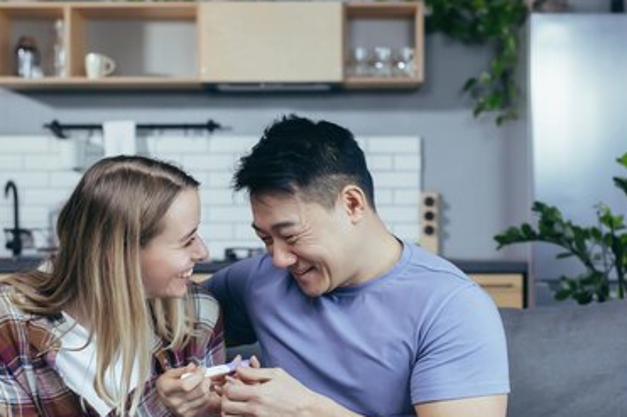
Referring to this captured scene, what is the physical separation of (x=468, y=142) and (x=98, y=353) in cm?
353

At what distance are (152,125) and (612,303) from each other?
10.5 feet

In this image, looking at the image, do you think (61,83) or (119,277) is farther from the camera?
(61,83)

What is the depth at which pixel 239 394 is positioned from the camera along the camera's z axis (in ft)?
5.07

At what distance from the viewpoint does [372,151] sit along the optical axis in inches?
197

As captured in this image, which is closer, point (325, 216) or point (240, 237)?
point (325, 216)

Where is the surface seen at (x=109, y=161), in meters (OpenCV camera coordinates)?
(-0.35, -0.08, 1.84)

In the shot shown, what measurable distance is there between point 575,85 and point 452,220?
0.97 m

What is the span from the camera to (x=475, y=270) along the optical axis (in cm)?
430

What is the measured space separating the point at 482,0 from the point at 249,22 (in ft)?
3.52

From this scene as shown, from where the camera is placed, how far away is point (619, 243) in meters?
3.12

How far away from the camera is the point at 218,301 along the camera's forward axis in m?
2.01

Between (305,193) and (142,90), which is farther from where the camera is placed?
(142,90)

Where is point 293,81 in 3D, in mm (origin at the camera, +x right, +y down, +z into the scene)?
(-88, -545, 4629)

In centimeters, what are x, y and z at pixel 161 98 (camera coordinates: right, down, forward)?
(-72, -52, 505)

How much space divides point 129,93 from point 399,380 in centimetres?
353

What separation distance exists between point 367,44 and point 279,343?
11.0 ft

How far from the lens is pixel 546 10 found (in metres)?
4.64

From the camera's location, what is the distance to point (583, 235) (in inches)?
128

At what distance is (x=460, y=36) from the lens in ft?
16.4

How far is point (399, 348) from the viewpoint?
175cm
